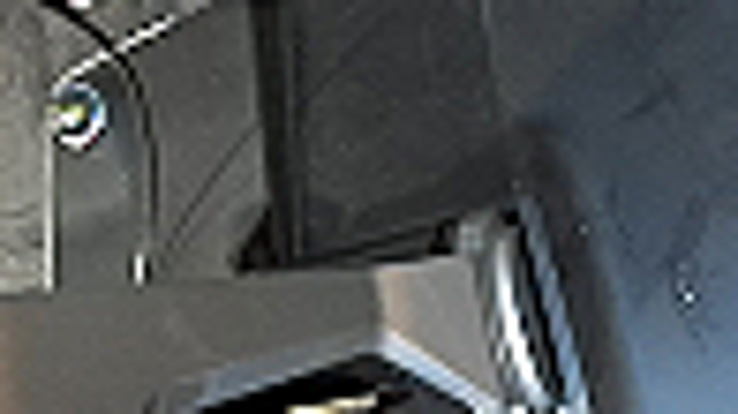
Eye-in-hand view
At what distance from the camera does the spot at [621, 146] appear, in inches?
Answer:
15.2
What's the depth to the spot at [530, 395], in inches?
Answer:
12.5
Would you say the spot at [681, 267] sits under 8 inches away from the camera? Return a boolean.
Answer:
False
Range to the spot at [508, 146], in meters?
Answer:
0.424
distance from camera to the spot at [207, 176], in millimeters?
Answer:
534
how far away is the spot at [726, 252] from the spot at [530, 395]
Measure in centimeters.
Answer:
14.1
